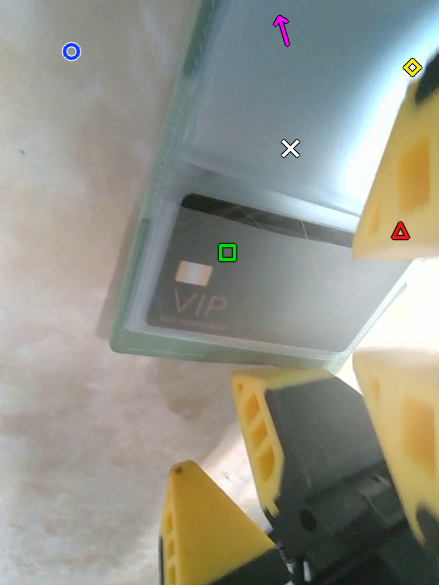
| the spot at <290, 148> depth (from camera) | 115 millimetres |
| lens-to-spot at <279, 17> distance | 94 millimetres |
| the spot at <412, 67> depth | 105 millimetres |
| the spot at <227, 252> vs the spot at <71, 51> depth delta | 34 millimetres |
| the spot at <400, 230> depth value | 68 millimetres |
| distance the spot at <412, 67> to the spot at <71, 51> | 84 millimetres |
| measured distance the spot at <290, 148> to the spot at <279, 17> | 31 millimetres |
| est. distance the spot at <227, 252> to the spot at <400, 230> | 70 millimetres |
